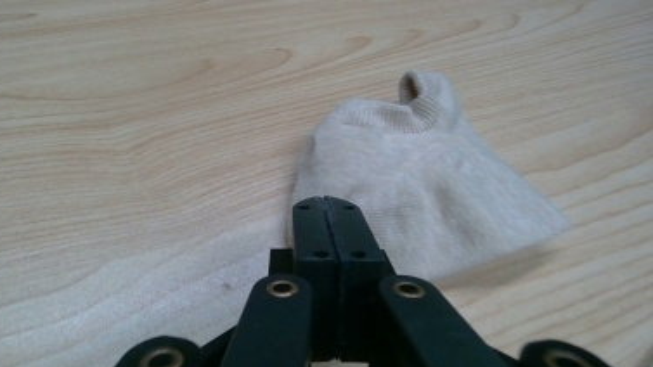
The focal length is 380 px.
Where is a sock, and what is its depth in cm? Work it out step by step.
Position in the image: (399, 158)
Edges: (340, 105), (475, 266)
Apparent size = √((475 - 340)² + (266 - 105)²) = 210 px
Real size ≈ 7.3 cm
Depth = focal length × real size / apparent size = 380 × 7.3 / 210 = 13.2 cm
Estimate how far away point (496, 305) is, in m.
0.127
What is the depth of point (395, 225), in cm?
12.3
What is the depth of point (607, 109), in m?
0.199
